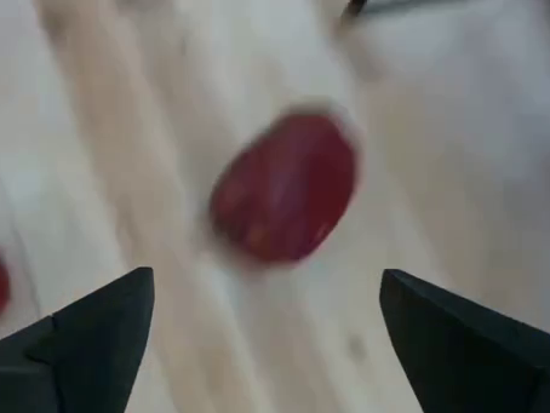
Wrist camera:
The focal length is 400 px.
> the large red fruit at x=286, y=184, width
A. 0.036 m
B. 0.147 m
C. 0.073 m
C
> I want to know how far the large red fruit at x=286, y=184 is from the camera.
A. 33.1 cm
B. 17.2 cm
B
